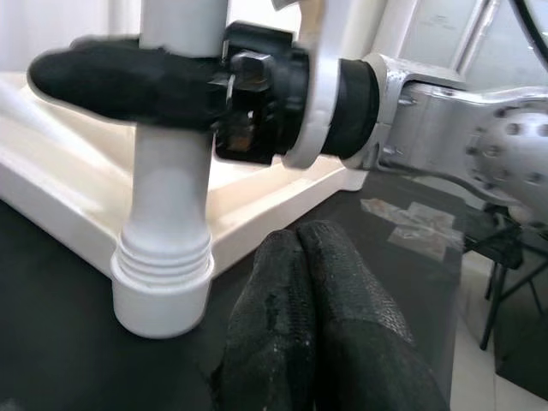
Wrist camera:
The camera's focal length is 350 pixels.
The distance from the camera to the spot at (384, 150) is 17.5 centimeters.
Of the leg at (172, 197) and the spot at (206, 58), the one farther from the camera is the leg at (172, 197).
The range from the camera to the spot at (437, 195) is 56.9 centimeters.
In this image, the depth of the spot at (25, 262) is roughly 22.1 centimeters.
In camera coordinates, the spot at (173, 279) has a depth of 19.0 centimeters.
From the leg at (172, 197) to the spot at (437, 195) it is 50.4 centimeters.
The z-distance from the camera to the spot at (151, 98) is 13.8 centimeters.
